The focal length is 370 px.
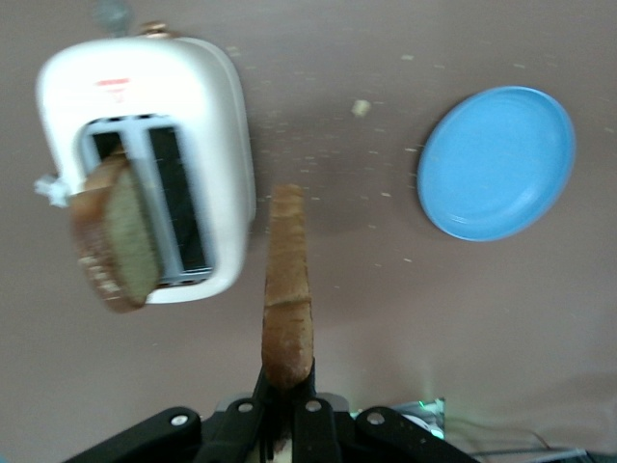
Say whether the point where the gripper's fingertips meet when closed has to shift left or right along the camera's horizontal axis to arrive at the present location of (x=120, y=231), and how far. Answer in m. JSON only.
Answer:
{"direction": "left", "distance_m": 0.124}

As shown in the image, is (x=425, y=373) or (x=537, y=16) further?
(x=425, y=373)

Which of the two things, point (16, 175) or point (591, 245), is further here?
point (591, 245)

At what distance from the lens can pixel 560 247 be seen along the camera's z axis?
55.9 cm

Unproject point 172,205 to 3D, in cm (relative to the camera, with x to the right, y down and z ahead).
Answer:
(-12.0, -2.5, 31.9)

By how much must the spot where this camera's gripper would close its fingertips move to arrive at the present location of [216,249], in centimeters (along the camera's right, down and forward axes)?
(-7.3, -5.0, 16.1)

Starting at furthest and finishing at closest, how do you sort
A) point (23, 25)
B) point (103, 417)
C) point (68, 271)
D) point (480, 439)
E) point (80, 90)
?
point (480, 439), point (103, 417), point (68, 271), point (23, 25), point (80, 90)

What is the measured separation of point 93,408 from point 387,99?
65.5 cm

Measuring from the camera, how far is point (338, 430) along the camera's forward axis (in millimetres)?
111

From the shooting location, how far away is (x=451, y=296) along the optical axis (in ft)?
1.903

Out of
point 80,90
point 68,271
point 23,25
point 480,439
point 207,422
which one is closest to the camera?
point 207,422

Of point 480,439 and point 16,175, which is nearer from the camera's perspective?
point 16,175

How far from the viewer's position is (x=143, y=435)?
0.102 meters

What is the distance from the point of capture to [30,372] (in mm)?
565

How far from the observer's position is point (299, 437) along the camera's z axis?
0.313 feet

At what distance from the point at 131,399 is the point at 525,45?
75.5cm

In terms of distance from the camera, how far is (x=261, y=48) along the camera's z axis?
40.5cm

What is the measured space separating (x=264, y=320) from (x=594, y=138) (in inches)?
21.57

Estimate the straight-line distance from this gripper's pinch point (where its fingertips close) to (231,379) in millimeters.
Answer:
495

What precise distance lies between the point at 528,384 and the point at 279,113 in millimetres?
657

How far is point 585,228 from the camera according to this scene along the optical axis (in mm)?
549

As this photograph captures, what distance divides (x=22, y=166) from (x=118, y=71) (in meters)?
0.268

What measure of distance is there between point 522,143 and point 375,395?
0.471 m

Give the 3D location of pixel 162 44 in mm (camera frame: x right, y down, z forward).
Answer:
(-106, -136, 264)

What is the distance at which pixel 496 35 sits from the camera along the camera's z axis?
1.382 feet

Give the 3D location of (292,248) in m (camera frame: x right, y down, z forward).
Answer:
(-0.008, 0.006, 0.164)

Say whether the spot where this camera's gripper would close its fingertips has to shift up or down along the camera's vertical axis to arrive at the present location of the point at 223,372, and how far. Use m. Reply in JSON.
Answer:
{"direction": "down", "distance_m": 0.160}
